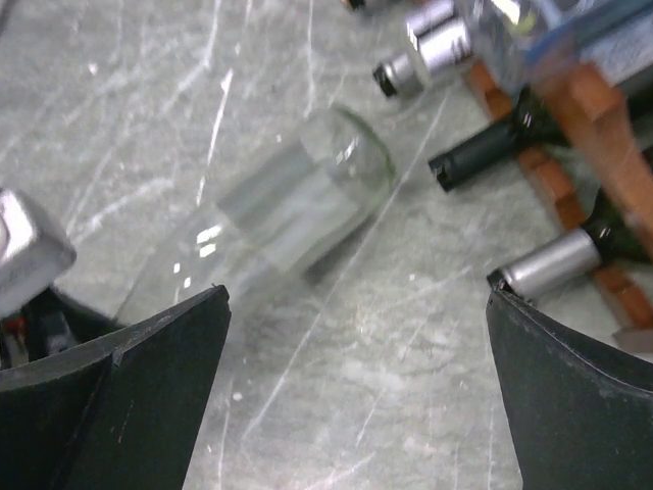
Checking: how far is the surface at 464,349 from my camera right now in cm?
31.7

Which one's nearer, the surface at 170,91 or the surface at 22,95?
surface at 170,91

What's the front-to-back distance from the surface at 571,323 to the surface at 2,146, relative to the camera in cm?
24.3

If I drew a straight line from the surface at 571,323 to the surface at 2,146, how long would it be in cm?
61.4

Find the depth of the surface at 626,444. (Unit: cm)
6.2

